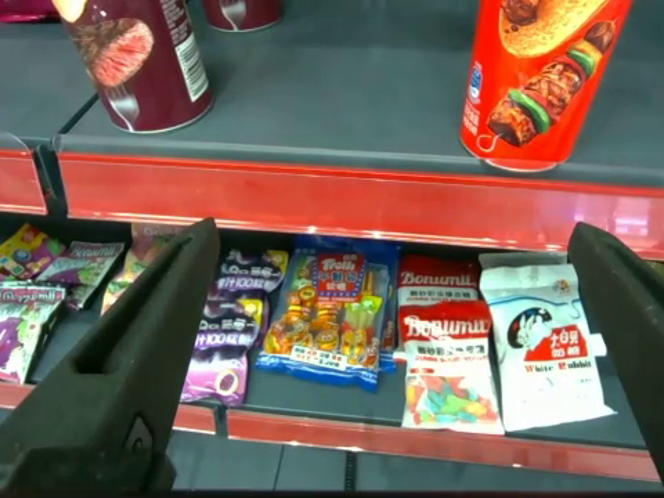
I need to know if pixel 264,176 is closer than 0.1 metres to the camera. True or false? False
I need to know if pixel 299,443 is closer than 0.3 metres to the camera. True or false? False
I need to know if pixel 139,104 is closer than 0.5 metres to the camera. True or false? True
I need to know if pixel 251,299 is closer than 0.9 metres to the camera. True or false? True
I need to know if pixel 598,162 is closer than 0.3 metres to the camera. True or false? True
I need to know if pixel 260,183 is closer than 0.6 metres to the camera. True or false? True
